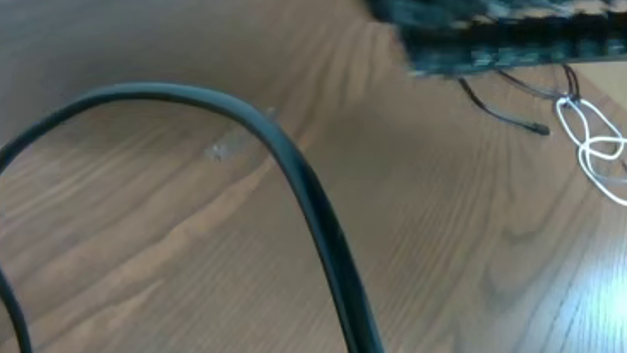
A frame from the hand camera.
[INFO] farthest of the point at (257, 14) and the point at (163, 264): point at (257, 14)
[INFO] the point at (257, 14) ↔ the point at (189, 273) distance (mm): 287
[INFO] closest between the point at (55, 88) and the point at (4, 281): point at (4, 281)
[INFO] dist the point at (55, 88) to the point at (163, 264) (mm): 149
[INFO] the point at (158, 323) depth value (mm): 332
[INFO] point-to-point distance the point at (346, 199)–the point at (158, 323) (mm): 175
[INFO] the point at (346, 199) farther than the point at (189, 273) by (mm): 87
